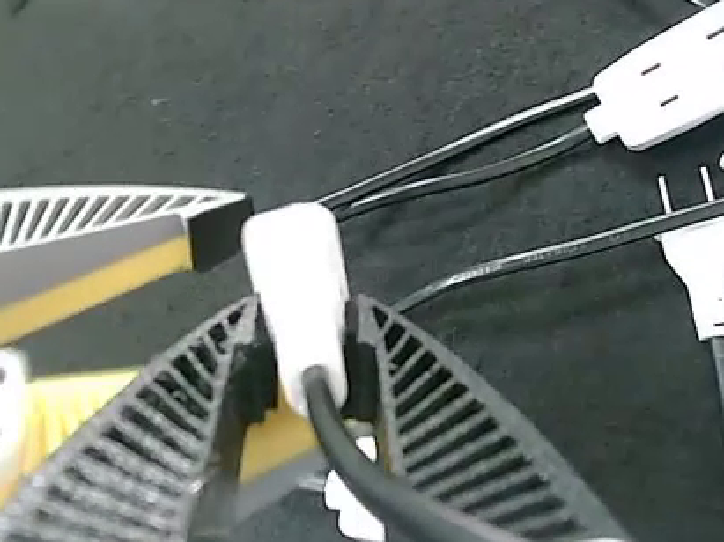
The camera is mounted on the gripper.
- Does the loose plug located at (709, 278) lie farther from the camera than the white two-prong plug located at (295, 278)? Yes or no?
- yes
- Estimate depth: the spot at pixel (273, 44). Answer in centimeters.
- 36.4 centimeters
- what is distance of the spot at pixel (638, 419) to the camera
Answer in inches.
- 9.3 inches
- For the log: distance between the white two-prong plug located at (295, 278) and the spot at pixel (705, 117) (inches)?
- 7.2 inches
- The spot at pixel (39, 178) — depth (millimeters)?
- 396 millimeters
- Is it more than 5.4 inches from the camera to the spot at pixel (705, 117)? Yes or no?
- yes
